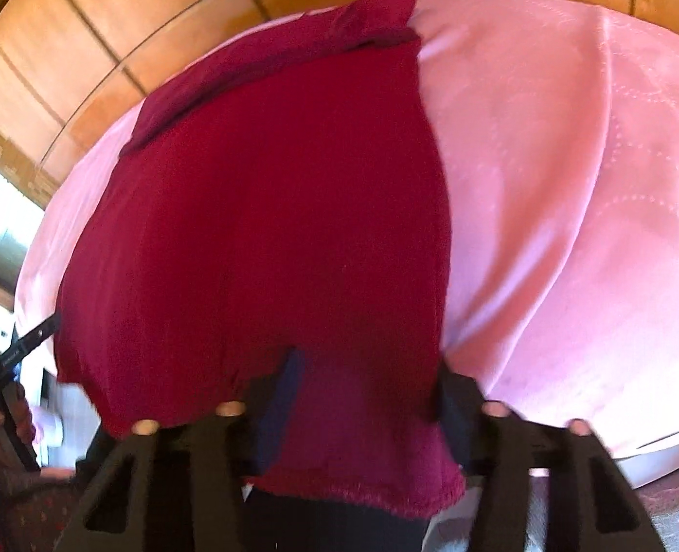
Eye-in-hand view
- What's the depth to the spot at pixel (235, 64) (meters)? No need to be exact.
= 0.25
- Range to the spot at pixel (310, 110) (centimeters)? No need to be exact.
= 18
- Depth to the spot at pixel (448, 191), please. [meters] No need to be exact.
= 0.13
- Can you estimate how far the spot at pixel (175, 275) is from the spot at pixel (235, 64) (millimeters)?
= 244
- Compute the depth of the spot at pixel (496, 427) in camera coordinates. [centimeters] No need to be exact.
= 6
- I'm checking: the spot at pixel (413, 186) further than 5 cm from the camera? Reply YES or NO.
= YES.
